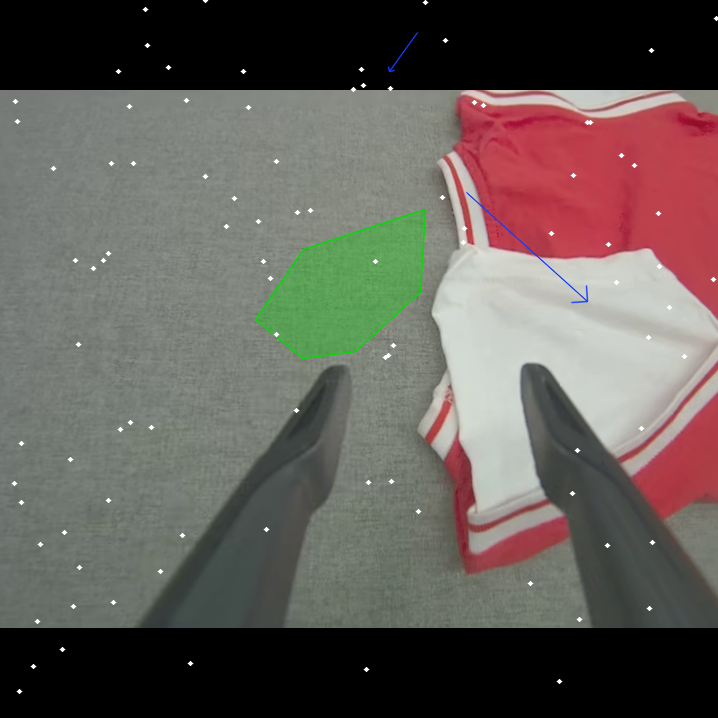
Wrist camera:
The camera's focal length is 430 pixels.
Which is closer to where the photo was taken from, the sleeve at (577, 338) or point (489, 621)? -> point (489, 621)
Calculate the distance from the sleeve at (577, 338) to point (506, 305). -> 3.4 cm
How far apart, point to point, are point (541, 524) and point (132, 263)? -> 20.3 cm
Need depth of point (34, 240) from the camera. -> 20.9 cm
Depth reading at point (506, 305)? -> 18.3 cm
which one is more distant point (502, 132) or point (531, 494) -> point (502, 132)
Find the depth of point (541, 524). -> 15.2 cm
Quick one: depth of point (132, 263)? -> 20.2 cm
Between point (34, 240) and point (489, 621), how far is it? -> 25.1 cm
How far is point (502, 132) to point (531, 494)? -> 18.8 cm
